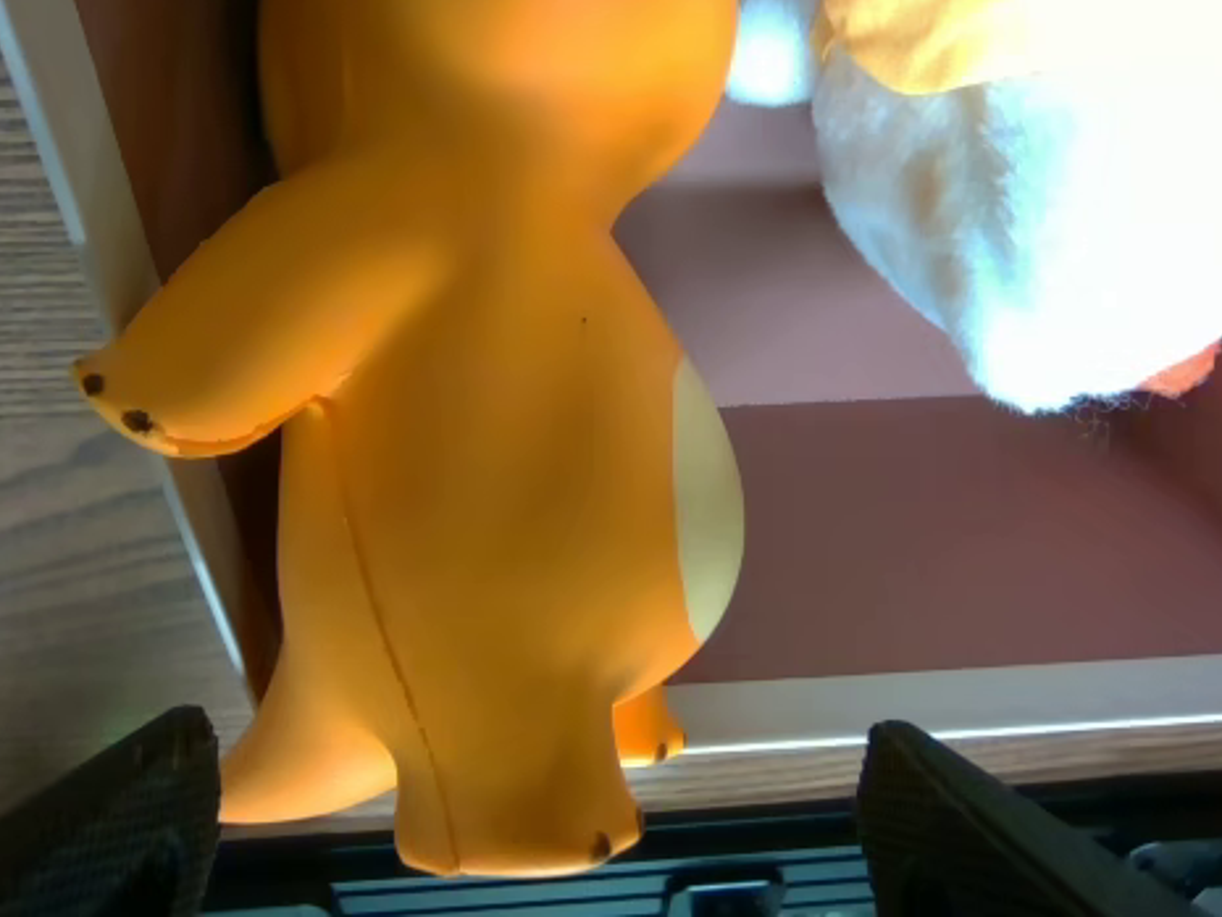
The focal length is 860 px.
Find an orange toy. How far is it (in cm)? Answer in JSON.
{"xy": [463, 445], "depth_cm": 8.9}
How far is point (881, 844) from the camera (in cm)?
9.0
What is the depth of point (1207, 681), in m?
0.148
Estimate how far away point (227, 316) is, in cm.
8.2
